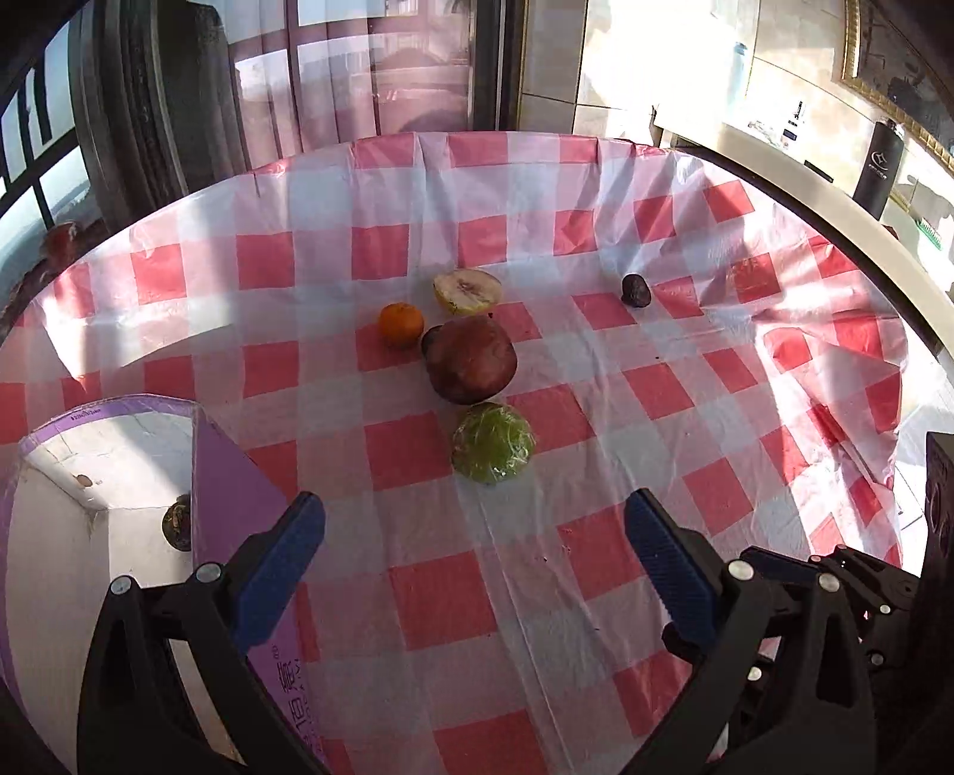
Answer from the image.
1. Which direction on screen, down or up, brings the wrapped green fruit located at x=492, y=443 to the small dark fruit located at x=635, y=291?
Up
2. To bring the purple-rimmed white box located at x=224, y=477 to the wrapped green fruit located at x=492, y=443, is the motion to the right or to the left in the image?
Right
3. Going by the image alone, is the small dark fruit located at x=635, y=291 on the right or the left of the purple-rimmed white box located at x=224, y=477?
Right
4. The purple-rimmed white box located at x=224, y=477 is fixed in place; which horizontal direction should the dark red fruit located at x=471, y=359 be shifted to reach it?
Left
